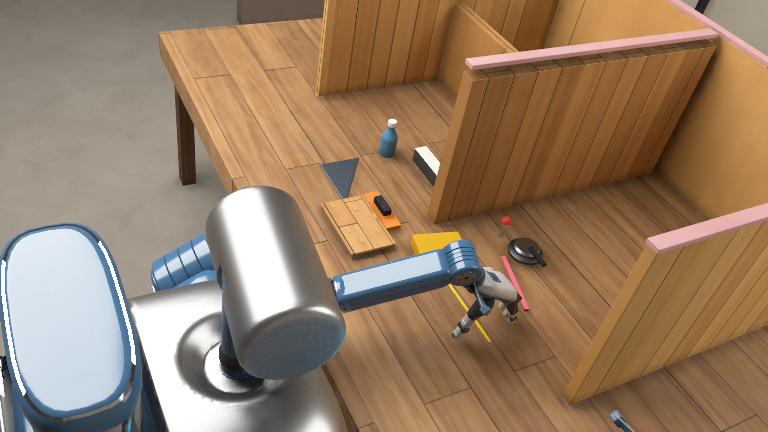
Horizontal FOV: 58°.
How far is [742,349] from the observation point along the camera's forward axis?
6.246 ft

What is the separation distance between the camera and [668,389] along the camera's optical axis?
5.782 feet

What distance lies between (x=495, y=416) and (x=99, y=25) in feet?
11.153

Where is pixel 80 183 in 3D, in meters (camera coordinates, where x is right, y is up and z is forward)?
(-1.304, 0.140, 3.007)

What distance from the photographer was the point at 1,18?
12.764 feet

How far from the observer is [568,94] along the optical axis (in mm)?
1970

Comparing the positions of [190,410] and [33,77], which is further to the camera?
[33,77]

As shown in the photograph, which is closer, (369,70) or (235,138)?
(235,138)

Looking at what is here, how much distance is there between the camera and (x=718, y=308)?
5.587ft

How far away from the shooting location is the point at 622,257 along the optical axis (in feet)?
6.927

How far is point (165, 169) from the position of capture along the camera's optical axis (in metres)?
3.158

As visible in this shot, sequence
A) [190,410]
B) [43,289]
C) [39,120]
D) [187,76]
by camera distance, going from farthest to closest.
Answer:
[39,120] → [187,76] → [190,410] → [43,289]

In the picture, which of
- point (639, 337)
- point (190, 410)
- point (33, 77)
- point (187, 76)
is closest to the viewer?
point (190, 410)

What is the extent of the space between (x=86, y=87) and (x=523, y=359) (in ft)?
9.029

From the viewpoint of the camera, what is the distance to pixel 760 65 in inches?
80.78

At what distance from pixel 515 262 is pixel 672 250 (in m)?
0.694

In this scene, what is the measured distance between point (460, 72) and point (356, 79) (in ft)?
1.257

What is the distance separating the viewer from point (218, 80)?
98.09 inches

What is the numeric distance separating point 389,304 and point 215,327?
975 mm

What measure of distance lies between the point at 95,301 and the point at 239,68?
1.997 metres

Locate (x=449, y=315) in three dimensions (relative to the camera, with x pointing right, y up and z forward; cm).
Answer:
(17.2, -26.1, 183.5)

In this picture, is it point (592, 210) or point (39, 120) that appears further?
point (39, 120)

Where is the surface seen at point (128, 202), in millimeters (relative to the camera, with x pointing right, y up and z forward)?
(-1082, 57, 2966)
